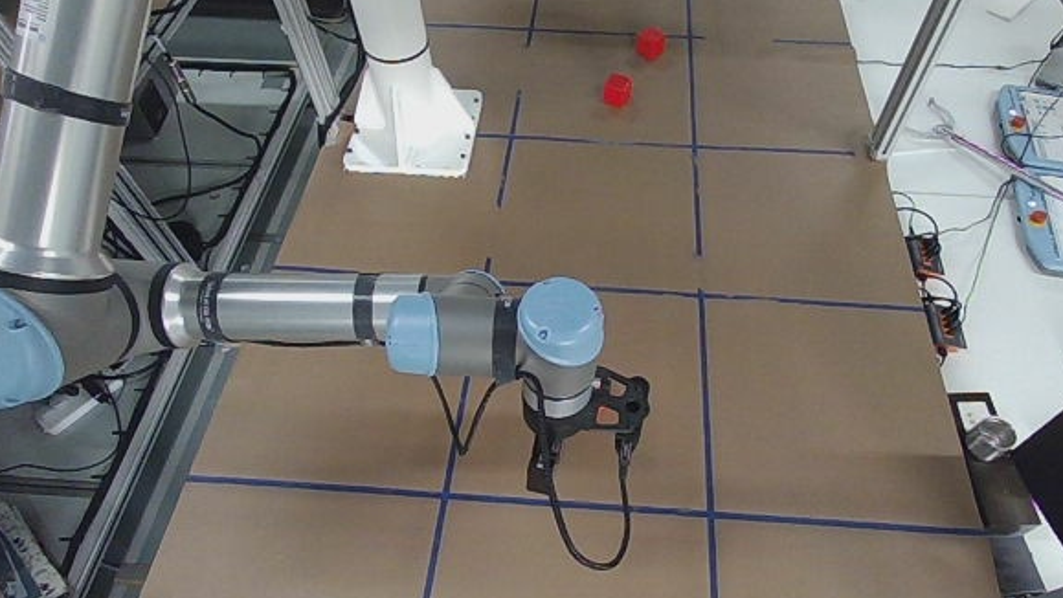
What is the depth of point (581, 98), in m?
1.56
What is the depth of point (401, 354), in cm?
60.3
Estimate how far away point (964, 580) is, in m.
0.95
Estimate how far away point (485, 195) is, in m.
1.38
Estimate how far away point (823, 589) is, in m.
0.95
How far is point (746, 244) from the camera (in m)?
1.31
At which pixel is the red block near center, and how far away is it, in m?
(617, 88), 1.518 m
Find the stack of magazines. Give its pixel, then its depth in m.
(26, 595), 1.528 m
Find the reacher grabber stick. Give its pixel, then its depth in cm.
(946, 129), 164.5 cm
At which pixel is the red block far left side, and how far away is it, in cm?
(650, 41), 162.0 cm
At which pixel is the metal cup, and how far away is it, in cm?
(988, 439), 108.6 cm
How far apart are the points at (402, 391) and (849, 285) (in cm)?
82.5
